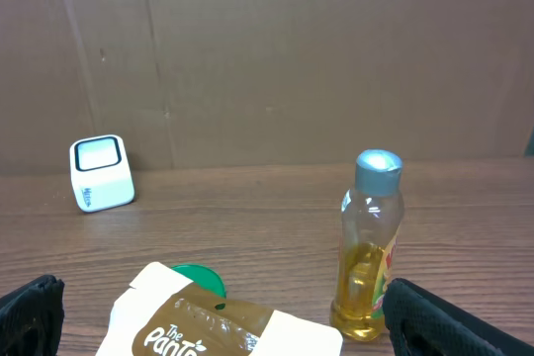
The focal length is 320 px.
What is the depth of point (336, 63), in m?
0.54
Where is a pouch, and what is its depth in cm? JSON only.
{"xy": [225, 326], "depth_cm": 19.1}
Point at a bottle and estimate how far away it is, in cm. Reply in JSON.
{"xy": [368, 246], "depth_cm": 24.3}
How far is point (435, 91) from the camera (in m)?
0.54
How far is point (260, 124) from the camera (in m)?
0.59
